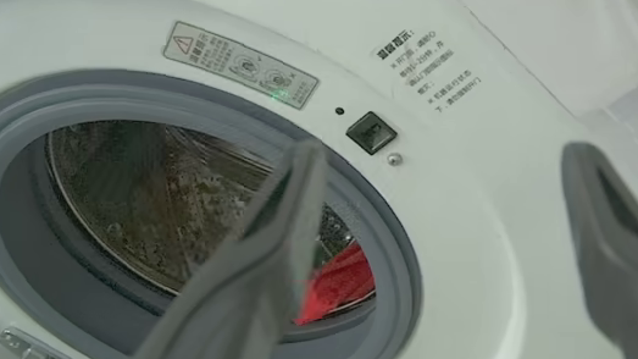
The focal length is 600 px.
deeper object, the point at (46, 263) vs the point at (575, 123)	point at (46, 263)
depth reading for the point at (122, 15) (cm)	33.6
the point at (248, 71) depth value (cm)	34.2
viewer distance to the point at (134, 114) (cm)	37.9
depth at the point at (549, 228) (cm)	33.8
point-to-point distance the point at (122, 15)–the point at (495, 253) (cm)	25.9
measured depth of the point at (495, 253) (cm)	38.3
